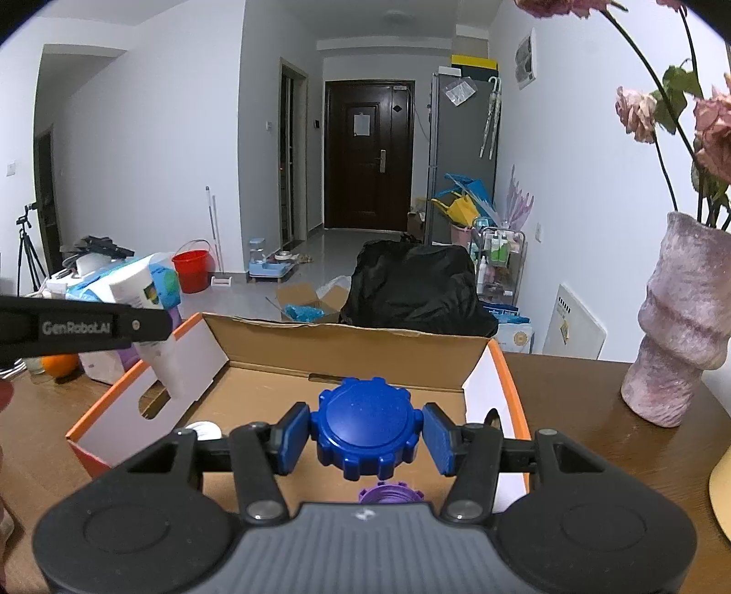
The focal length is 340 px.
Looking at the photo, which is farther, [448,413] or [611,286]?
[611,286]

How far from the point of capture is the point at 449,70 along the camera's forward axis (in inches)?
81.56

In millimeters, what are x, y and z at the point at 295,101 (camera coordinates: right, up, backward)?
(-811, 2613, -3184)

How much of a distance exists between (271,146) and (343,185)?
165.5 cm

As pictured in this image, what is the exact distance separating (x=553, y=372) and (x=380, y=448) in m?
0.362

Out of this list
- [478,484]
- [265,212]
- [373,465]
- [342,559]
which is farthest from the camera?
[265,212]

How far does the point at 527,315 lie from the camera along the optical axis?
63.04 inches

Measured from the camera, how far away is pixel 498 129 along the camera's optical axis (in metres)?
2.228

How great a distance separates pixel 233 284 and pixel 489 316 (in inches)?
86.55

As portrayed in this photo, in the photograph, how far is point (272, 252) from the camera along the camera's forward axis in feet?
10.369

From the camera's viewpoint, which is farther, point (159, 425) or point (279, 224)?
point (279, 224)

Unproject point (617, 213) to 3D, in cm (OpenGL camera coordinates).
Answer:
(75.4, 35.1, -77.4)

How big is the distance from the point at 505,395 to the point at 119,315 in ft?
0.867

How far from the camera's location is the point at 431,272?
1350mm

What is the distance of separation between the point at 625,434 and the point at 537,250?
142.3 cm

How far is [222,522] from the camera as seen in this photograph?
0.161 feet

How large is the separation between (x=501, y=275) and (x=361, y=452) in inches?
70.95

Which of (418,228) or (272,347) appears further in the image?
(418,228)

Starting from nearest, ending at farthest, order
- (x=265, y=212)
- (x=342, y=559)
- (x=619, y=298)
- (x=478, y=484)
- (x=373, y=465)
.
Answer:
(x=342, y=559)
(x=478, y=484)
(x=373, y=465)
(x=619, y=298)
(x=265, y=212)

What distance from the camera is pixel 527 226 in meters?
1.659

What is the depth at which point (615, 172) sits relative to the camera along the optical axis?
2.470 ft

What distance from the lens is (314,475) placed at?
259mm

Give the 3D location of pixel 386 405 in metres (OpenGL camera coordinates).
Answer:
(0.008, -0.031, -0.137)
